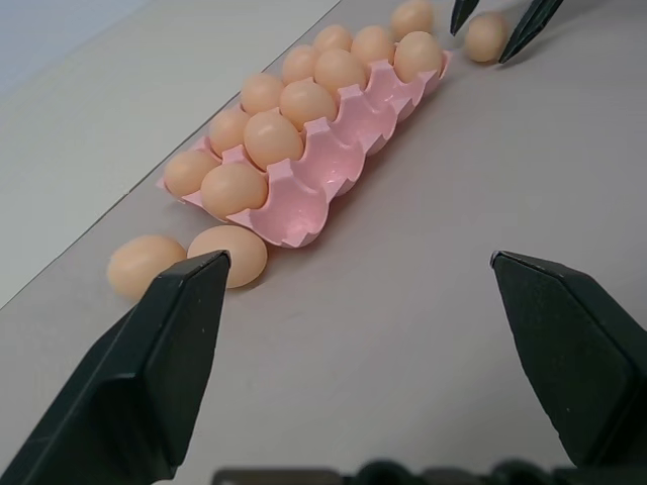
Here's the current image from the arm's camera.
> whats closer to the camera point (284,266) or point (335,390)
Reply in plain English.
That would be point (335,390).
> does point (141,124) exceed 40 inches in distance from the camera
Reply YES or NO.
NO
> So how far away from us is point (192,67) in this picture? Reply in plain English.
It's 18.7 inches away.
> Work out how far point (135,311) is from the camera's viewpoint. Reply in plain English.
2.7 inches.
> Find the distance between point (326,153) and the camera. Reply in plain English.
Maybe 11.0 inches.
> Point (409,280) to point (135,311), how far? Reply in plain English.
That's roughly 6.9 inches.
